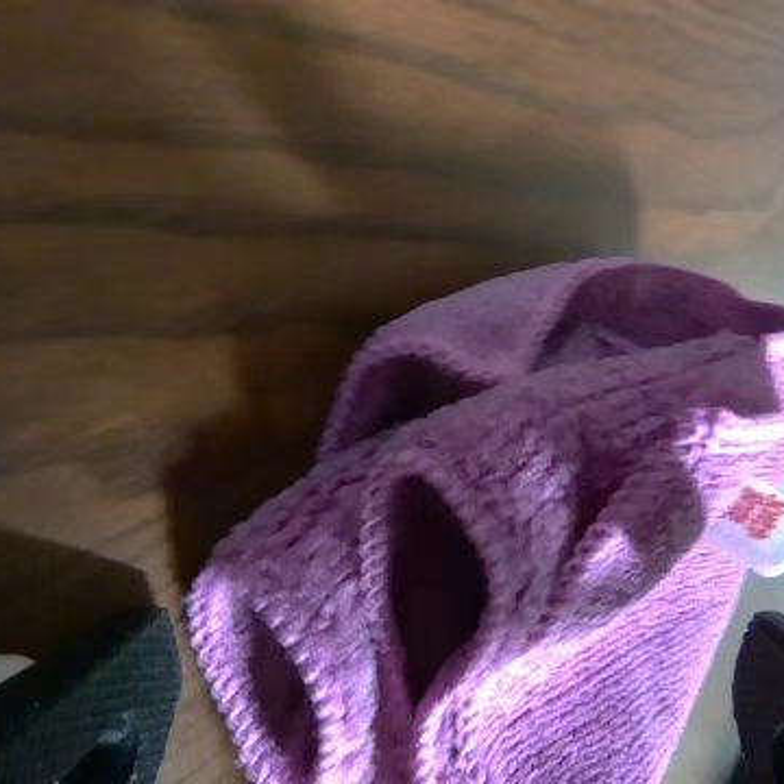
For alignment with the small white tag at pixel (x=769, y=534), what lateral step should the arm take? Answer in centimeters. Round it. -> right 5 cm
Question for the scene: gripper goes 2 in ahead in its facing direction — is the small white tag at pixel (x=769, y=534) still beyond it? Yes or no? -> no
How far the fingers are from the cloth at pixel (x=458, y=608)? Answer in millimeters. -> 5 mm
